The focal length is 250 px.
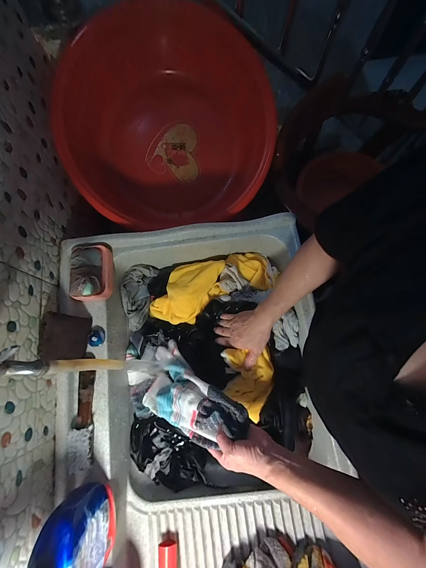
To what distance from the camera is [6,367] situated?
0.988 ft

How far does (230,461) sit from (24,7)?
102.7 centimetres

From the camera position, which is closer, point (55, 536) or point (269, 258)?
point (55, 536)

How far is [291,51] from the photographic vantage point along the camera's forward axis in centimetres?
76.9

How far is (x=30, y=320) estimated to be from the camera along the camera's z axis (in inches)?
17.57

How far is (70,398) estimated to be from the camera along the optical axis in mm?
500

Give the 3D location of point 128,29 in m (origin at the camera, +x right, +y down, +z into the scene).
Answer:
(-0.207, -0.625, 0.604)

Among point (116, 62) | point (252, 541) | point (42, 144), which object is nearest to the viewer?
point (252, 541)

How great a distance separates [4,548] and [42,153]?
2.299ft

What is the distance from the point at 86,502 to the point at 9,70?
0.81m

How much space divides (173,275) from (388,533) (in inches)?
22.85

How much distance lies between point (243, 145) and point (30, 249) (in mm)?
735

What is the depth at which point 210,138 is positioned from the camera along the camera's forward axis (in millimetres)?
878

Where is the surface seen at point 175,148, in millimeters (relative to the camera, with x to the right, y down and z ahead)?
(-111, -405, 737)

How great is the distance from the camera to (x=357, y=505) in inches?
12.75

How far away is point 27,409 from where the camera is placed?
413mm

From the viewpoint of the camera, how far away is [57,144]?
607 millimetres

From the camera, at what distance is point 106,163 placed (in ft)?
2.29

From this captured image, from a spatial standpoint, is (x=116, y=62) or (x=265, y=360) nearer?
(x=265, y=360)

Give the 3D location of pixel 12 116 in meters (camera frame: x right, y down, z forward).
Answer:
(-0.385, -0.322, 0.473)

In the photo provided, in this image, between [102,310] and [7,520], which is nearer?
[7,520]

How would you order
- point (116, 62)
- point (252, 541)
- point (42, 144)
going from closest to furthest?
1. point (252, 541)
2. point (42, 144)
3. point (116, 62)

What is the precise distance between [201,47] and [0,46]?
1.336 ft
